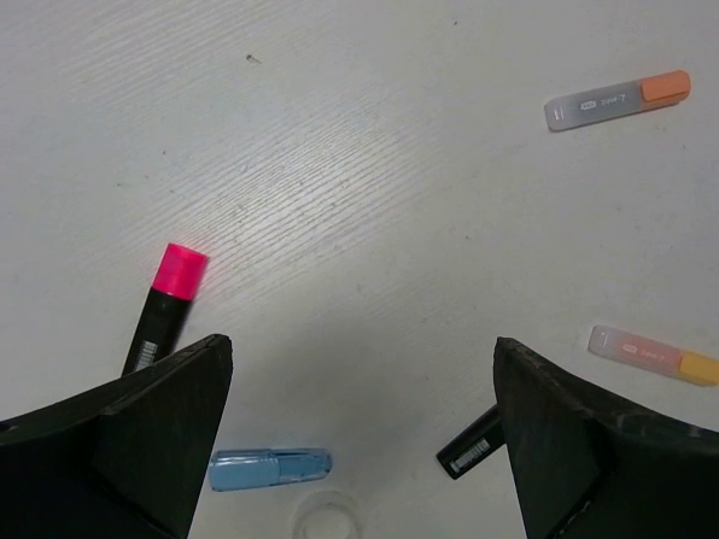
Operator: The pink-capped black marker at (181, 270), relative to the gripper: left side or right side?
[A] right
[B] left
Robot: [B]
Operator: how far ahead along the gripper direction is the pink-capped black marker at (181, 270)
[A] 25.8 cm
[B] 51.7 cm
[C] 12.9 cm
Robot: [C]
